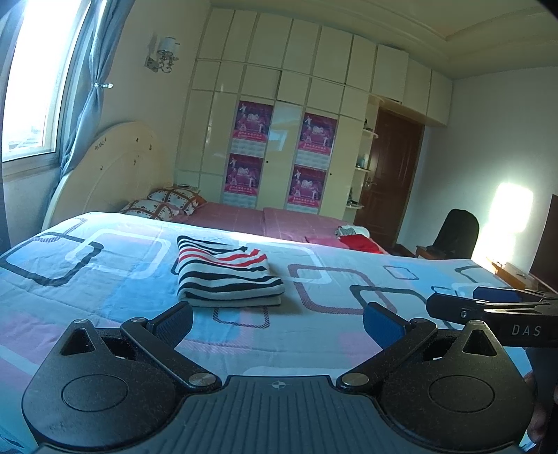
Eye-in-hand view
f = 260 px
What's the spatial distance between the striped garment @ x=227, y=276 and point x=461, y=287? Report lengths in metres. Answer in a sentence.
The Euclidean distance from the striped garment @ x=227, y=276 to point x=461, y=287 measures 0.82 meters.
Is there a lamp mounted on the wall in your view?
Yes, there is.
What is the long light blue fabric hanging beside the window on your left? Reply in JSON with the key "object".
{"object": "curtain"}
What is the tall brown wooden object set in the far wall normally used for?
It is a door, used for entering and leaving the room or closing it off.
